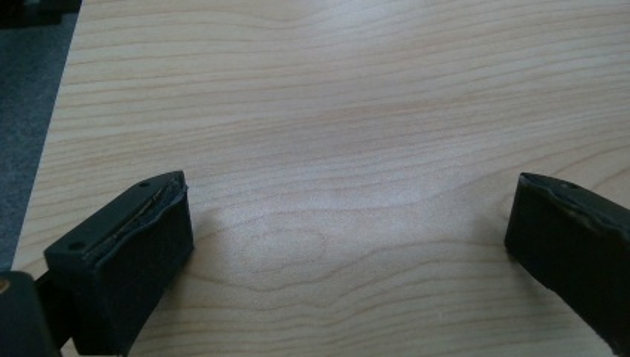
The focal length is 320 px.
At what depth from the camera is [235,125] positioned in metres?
0.118

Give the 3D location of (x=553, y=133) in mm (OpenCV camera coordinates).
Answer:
(87, -17, 116)

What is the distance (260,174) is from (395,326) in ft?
0.205

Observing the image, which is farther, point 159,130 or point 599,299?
point 159,130

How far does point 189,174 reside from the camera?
0.110 metres

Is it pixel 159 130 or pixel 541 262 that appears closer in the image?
pixel 541 262

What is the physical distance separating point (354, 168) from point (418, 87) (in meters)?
0.044

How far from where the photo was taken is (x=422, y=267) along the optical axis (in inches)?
3.81

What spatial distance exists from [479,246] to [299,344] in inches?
2.41

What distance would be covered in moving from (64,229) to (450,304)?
0.121m

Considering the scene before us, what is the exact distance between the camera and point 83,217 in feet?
0.338

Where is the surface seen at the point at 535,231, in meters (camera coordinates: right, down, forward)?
(0.052, 0.012, 0.076)

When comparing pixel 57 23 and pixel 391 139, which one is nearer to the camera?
pixel 391 139

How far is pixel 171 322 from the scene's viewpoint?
0.287ft

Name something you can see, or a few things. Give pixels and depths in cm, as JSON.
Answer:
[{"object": "wooden tabletop", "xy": [335, 134], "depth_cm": 11.6}]

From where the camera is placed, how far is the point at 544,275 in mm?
75

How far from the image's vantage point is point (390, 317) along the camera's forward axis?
0.091 metres

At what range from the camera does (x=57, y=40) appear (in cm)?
92.0
